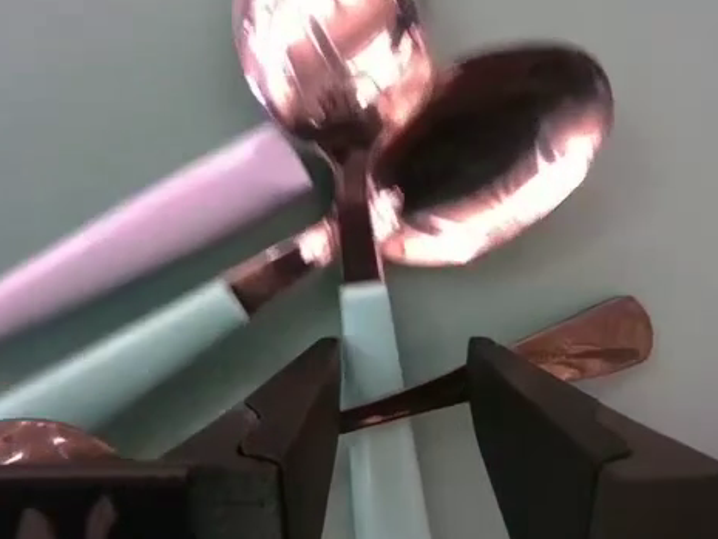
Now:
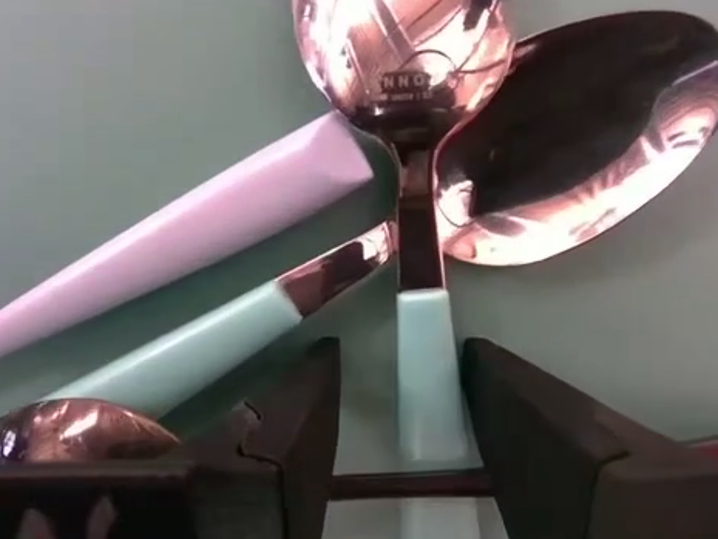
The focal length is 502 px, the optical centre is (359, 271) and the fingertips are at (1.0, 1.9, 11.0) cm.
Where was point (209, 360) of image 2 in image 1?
[155, 363]
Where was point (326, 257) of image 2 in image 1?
[269, 258]
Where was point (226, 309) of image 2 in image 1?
[174, 307]
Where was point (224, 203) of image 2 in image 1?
[173, 205]
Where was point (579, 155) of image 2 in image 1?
[492, 166]
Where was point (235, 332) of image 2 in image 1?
[183, 334]
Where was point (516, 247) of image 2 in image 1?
[440, 247]
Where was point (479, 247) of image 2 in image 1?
[408, 246]
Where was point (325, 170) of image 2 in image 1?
[267, 177]
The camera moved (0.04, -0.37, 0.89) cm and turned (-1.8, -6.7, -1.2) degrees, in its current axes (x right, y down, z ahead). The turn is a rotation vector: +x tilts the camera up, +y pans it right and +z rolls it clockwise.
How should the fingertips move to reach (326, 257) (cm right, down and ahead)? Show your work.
Match in image 1: (269, 258)
Lens distortion: small
Without the rotation = (269, 258) rotated by (1.8, 6.7, 1.2) degrees = (329, 241)
Disparity in y = 241 − 257 = -16 px
Pixels from centre = 241 − 271 = -30 px
Depth = (focal length × move down − pixels from centre × move ahead) / disparity = (502 × (-0.37) − (-30) × 0.89) / (-16) = (-185.74 − (-26.7)) / (-16) = -159.04 / (-16) = 9.9 cm
Right of the camera = (x − centre x) × depth / focal length = (326 − 359) × 9.9 / 502 = -0.7 cm
Down from the camera = (y − centre y) × depth / focal length = (257 − 271) × 9.9 / 502 = -0.3 cm
From the fingertips = (right, down, depth) − fingertips = (-0.7, -0.3, 9.9) − (1.0, 1.9, 11.0) = (-1.7, -2.2, -1.1) cm
Would closing now pinch that exact spot? no
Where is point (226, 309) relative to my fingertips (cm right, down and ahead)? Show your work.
Match in image 1: (174, 307)
Lens distortion: small
Without the rotation = (174, 307) rotated by (1.8, 6.7, 1.2) degrees = (238, 287)
Disparity in y = 287 − 309 = -22 px
Pixels from centre = 287 − 271 = 16 px
Depth = (focal length × move down − pixels from centre × move ahead) / disparity = (502 × (-0.37) − 16 × 0.89) / (-22) = (-185.74 − 14.24) / (-22) = -199.98 / (-22) = 9.1 cm
Right of the camera = (x − centre x) × depth / focal length = (226 − 359) × 9.1 / 502 = -2.4 cm
Down from the camera = (y − centre y) × depth / focal length = (309 − 271) × 9.1 / 502 = 0.7 cm
From the fingertips = (right, down, depth) − fingertips = (-2.4, 0.7, 9.1) − (1.0, 1.9, 11.0) = (-3.4, -1.2, -1.9) cm
Would closing now pinch that exact spot? maybe
